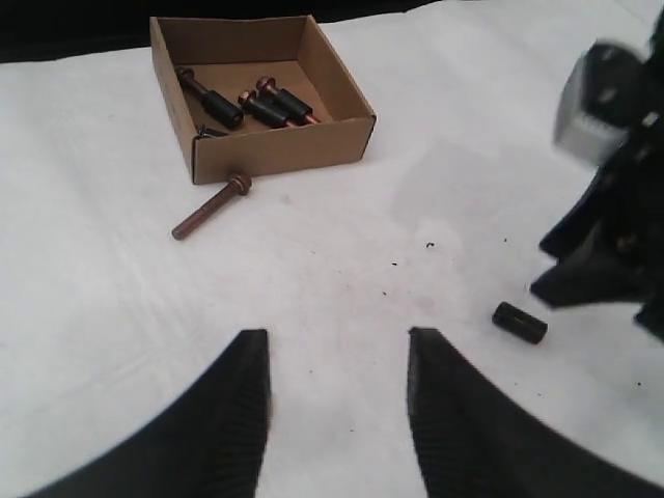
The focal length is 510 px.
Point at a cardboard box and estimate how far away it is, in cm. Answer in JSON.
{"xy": [281, 150], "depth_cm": 39.6}
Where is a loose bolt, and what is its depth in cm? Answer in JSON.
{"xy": [213, 208], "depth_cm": 37.4}
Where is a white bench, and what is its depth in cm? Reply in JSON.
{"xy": [105, 332], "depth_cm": 30.7}
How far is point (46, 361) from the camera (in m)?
0.29
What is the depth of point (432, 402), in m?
0.10
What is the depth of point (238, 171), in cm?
39.5
